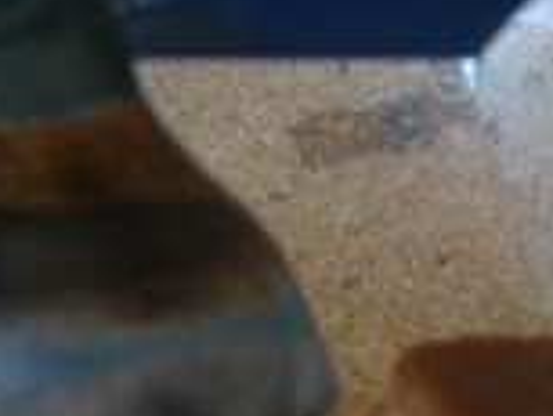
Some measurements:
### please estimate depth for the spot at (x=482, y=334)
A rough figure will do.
24 cm

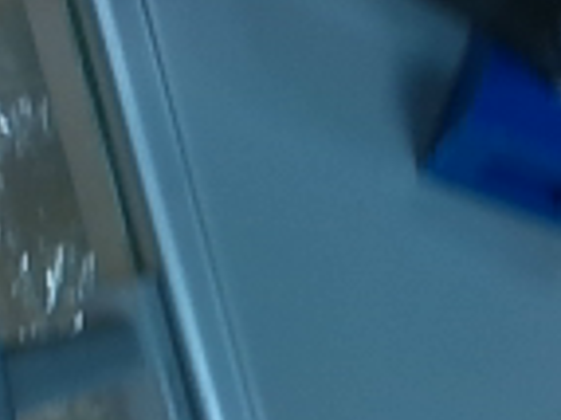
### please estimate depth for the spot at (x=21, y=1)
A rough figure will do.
26 cm

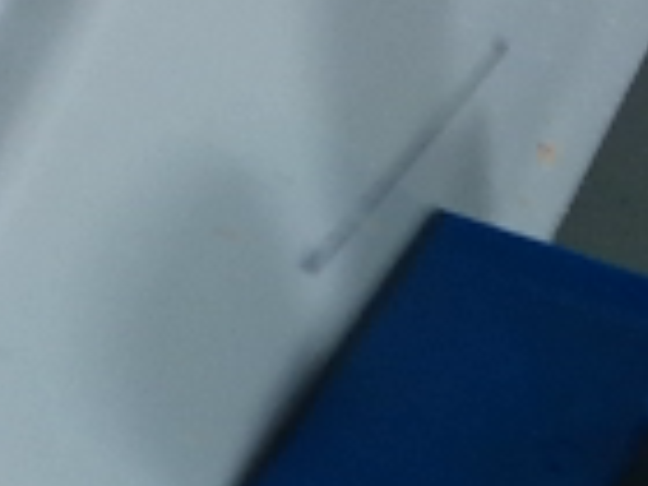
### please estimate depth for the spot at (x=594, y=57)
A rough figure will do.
23 cm

